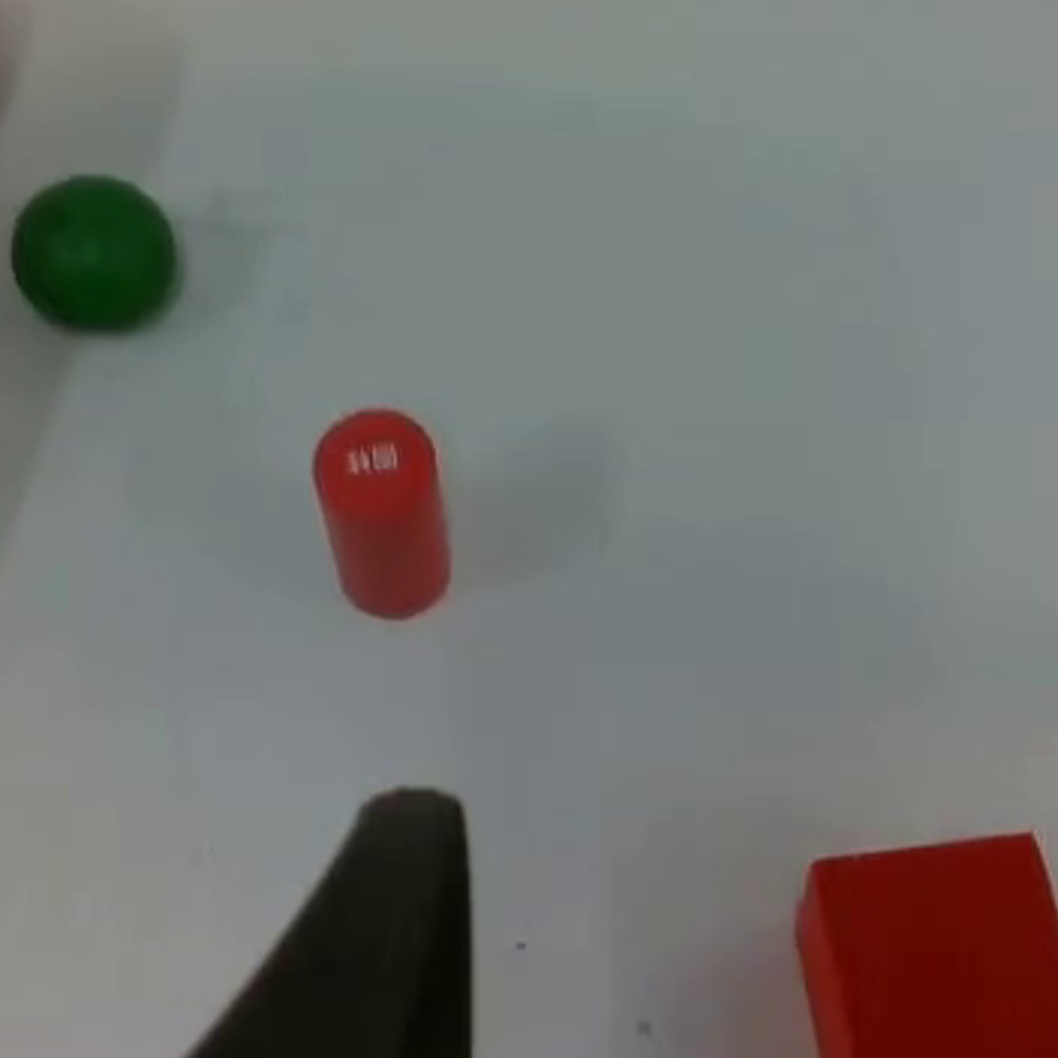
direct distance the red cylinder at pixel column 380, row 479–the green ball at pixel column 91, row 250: 12.7 centimetres
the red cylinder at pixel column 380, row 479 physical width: 2.7 centimetres
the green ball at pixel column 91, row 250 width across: 4.3 centimetres
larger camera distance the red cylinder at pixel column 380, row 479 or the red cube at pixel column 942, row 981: The red cylinder
